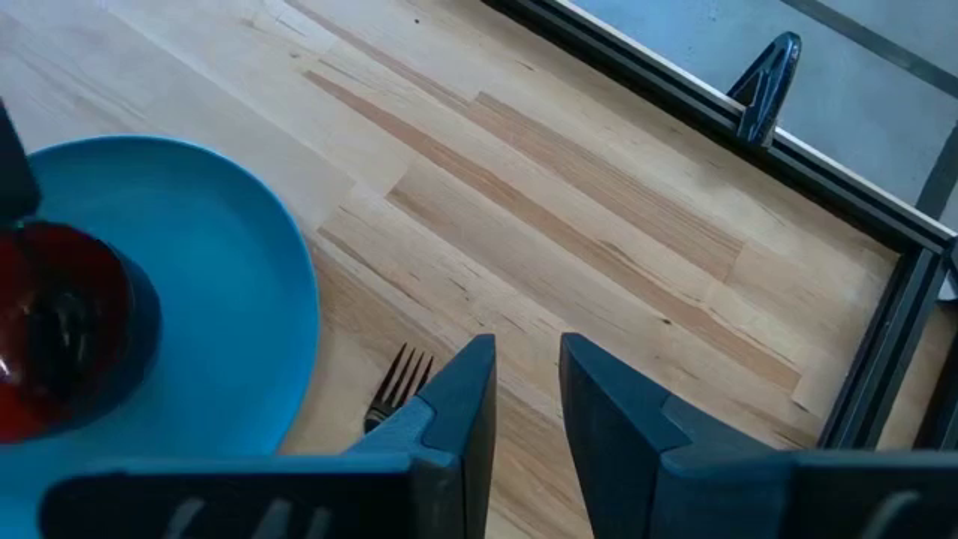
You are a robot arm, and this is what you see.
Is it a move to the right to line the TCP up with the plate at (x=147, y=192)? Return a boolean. false
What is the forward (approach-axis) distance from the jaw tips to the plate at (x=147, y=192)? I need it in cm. around 24.4 centimetres
